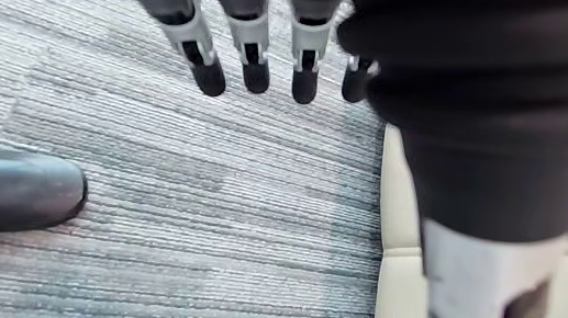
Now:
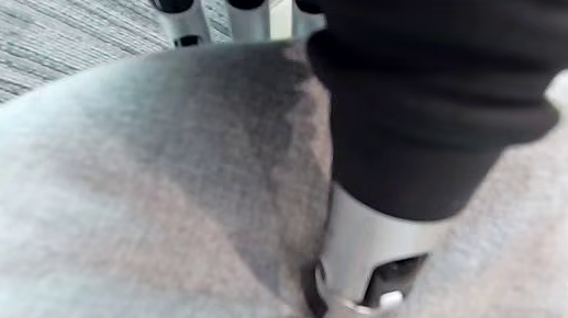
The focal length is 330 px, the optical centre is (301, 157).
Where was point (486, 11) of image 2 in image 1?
on the gripper
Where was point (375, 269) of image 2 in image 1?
on the gripper
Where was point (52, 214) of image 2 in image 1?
out of view
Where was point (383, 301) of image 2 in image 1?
on the gripper
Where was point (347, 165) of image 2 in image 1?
on the gripper
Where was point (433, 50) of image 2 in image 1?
on the gripper
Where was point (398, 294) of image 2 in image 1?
on the gripper
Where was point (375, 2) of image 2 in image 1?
on the gripper
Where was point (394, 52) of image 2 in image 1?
on the gripper
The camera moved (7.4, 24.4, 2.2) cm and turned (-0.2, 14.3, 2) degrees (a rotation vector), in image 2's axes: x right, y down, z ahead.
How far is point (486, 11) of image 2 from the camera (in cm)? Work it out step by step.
In image 1: it moves with the camera, so can't triangulate
Depth by eye ≈ 4.5 cm
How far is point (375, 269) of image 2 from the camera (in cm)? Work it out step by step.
In image 1: it moves with the camera, so can't triangulate
Depth by eye ≈ 8.0 cm
